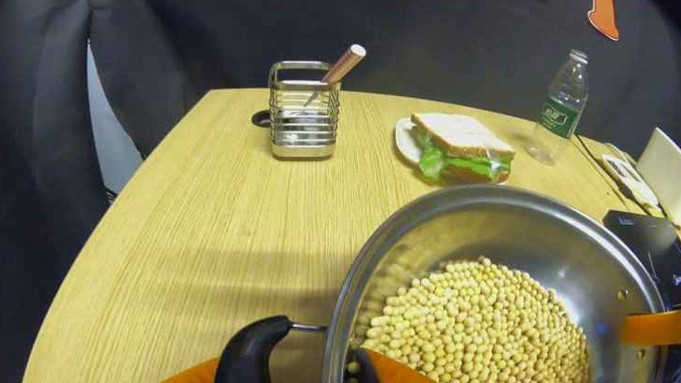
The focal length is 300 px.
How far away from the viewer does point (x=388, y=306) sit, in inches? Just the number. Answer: 7.0
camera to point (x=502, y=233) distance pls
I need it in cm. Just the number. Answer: 22.1
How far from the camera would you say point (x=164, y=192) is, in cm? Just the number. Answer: 26.6
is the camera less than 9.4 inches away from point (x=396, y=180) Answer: Nope
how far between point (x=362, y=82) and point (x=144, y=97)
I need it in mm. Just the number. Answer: 467
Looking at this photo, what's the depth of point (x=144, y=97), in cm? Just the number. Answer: 52.3
